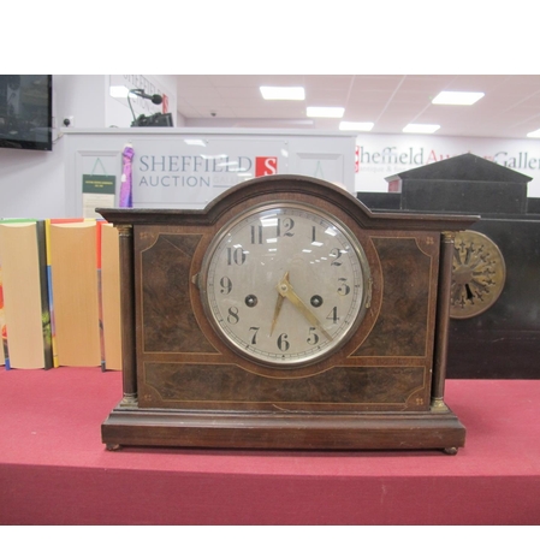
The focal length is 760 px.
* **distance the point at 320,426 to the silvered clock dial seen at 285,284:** 0.150 m
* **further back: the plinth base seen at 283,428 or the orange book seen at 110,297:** The orange book
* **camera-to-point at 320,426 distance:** 0.785 m
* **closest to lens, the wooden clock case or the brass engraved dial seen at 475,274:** The wooden clock case
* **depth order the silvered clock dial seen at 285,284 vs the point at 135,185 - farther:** The point at 135,185
